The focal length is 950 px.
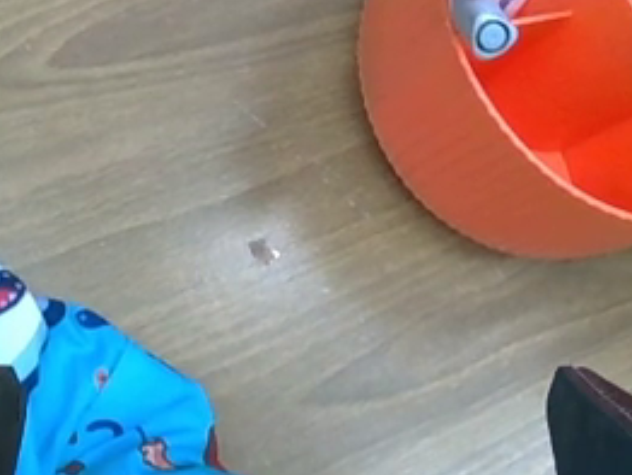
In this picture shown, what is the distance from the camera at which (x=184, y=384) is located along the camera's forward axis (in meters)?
0.305

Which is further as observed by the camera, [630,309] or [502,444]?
[630,309]

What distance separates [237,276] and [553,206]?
0.115m

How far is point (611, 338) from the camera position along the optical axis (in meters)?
0.387

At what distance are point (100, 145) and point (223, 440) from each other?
0.368ft

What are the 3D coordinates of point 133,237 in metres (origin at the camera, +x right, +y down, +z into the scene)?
(-0.064, 0.000, 0.332)

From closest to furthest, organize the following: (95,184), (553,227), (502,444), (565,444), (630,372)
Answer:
(565,444) < (553,227) < (95,184) < (502,444) < (630,372)

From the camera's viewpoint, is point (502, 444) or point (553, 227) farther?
point (502, 444)

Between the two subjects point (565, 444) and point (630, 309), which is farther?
point (630, 309)

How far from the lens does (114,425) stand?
0.288 meters

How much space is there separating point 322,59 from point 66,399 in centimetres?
16.6

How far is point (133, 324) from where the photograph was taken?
12.86 inches

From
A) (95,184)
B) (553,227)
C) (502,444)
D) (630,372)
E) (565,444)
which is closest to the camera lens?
(565,444)

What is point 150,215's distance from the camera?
13.23 inches

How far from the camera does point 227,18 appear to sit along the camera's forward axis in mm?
360

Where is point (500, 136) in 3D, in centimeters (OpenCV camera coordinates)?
(5.4, -3.0, 27.9)

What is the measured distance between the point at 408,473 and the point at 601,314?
0.108 metres

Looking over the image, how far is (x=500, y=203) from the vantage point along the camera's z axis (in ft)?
1.014

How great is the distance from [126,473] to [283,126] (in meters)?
0.143

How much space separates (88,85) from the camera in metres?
0.338

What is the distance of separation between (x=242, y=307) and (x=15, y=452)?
19.2 cm

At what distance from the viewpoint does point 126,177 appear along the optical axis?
336 millimetres

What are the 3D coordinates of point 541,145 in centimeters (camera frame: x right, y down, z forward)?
(8.4, -3.4, 35.3)
